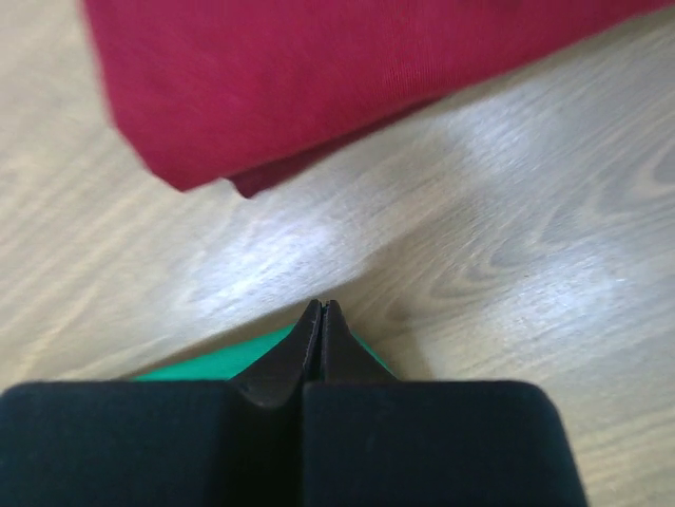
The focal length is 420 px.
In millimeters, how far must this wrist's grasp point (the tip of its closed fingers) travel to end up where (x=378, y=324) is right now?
50

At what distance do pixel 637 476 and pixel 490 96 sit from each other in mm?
176

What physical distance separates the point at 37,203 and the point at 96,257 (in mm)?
44

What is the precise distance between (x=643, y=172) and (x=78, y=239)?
10.39 inches

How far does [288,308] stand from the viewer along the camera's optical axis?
0.200 m

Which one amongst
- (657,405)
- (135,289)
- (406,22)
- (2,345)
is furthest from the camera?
(2,345)

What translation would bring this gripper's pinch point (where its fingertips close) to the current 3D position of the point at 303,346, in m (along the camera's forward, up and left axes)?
(-0.048, -0.003, 0.003)

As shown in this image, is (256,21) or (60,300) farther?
(60,300)

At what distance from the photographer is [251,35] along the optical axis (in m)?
0.120

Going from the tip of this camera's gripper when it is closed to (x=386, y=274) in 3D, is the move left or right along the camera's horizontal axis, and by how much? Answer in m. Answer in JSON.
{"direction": "right", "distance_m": 0.027}

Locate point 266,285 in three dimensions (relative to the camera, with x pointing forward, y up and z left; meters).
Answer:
(0.200, -0.014, 0.036)

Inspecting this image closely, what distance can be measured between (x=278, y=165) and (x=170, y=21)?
2.40 inches

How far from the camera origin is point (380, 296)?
0.189m

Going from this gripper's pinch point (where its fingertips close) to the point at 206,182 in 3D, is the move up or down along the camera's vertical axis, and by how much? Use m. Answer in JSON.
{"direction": "up", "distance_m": 0.046}

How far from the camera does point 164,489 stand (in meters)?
0.030

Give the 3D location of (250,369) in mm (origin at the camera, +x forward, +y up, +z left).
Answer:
(88, -24, 19)

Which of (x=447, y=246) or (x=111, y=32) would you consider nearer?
(x=111, y=32)

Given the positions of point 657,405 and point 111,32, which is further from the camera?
point 657,405

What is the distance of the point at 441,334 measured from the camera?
0.186 m

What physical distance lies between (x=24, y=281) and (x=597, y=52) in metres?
0.299

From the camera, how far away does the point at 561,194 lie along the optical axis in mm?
165

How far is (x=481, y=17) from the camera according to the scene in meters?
0.114

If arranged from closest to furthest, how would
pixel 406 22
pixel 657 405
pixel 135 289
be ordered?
pixel 406 22 < pixel 657 405 < pixel 135 289

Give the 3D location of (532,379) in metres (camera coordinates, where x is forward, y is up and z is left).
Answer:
(0.182, -0.055, -0.085)

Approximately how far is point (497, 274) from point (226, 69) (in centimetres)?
13.1

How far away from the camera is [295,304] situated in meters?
0.199

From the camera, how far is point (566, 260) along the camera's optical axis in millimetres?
169
